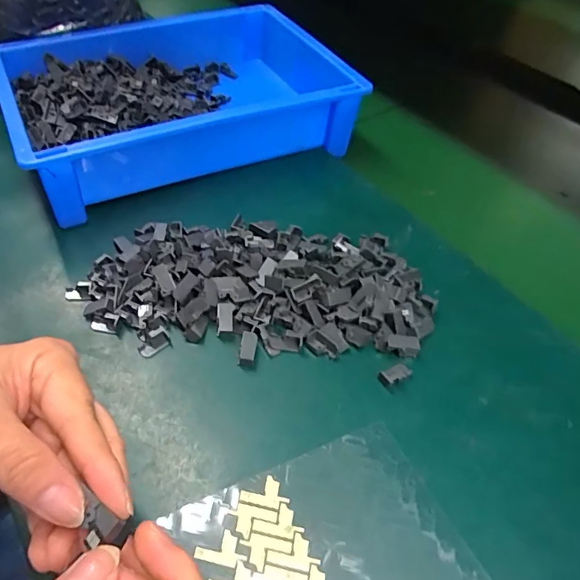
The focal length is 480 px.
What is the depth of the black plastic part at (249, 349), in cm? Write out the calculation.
Edges: (250, 331), (245, 368)
Actual size ≈ 2.5 cm
Size in the image = √((250 − 245)² + (368 − 331)²) = 37 px
Distance from the camera = focal length × actual size ÷ size in the image = 480 × 2.5 ÷ 37 = 32.4 cm
